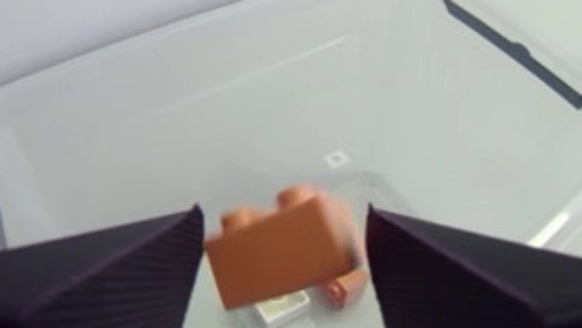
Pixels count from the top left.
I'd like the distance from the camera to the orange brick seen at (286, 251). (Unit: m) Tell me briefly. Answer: From the lens, the orange brick seen at (286, 251) is about 0.090 metres away.
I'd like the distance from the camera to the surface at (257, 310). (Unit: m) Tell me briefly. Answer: From the lens, the surface at (257, 310) is about 0.317 metres away.
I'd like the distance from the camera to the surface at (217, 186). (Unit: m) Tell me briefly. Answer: From the lens, the surface at (217, 186) is about 0.304 metres away.
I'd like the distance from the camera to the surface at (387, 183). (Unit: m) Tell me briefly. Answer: From the lens, the surface at (387, 183) is about 0.387 metres away.
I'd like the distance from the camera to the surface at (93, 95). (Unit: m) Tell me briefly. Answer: From the lens, the surface at (93, 95) is about 0.216 metres away.
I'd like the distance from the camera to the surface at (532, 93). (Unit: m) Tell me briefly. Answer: From the lens, the surface at (532, 93) is about 0.246 metres away.
